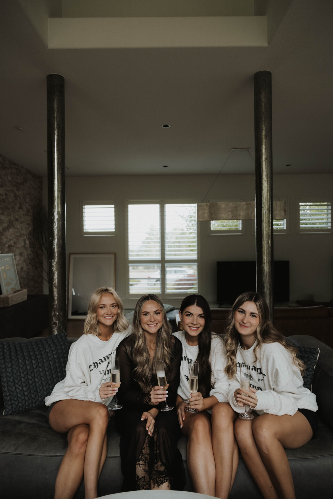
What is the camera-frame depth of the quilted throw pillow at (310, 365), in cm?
203.7
